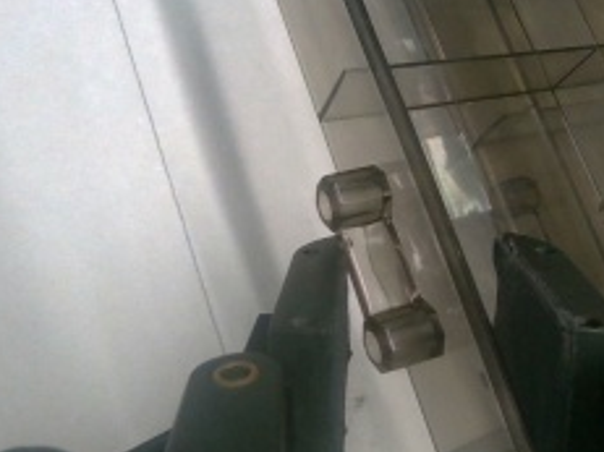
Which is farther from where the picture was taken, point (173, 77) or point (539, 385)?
point (173, 77)

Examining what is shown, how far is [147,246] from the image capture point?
0.14 metres

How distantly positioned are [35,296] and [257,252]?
1.98 inches

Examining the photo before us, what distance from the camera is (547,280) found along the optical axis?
0.264 feet

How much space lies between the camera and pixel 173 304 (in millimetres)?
138

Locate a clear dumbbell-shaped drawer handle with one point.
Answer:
(377, 273)

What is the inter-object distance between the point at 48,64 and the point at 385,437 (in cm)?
12.6

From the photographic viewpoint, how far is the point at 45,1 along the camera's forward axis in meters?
0.16

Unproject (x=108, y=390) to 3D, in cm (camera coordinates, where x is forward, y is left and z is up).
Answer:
(12.9, 4.2, -3.6)

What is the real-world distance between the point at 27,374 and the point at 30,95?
0.222 feet

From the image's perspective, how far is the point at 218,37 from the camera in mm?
166

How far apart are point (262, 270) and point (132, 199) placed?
36 mm

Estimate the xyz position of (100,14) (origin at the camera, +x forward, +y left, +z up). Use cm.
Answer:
(16.1, 5.3, 5.6)

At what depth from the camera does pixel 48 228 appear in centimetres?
13.8

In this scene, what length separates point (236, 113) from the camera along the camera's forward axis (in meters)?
0.16

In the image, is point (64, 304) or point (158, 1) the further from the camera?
point (158, 1)

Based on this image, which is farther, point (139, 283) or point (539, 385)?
point (139, 283)

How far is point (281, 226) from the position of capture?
0.15 meters
